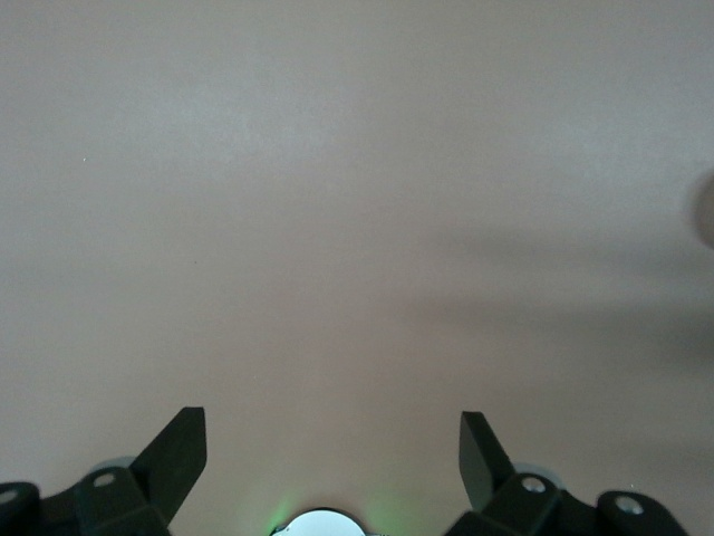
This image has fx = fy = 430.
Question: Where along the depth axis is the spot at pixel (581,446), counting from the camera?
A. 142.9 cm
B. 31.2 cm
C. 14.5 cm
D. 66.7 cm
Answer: D

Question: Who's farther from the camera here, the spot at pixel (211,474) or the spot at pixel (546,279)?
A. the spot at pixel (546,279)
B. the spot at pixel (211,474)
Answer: B

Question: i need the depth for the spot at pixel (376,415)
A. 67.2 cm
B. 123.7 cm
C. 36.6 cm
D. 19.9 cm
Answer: A

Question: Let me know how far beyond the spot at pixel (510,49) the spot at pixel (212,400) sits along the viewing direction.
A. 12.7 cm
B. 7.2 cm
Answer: A

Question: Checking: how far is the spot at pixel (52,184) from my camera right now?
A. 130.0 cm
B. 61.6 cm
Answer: B

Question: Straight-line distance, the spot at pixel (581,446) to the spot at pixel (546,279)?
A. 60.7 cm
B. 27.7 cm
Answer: B

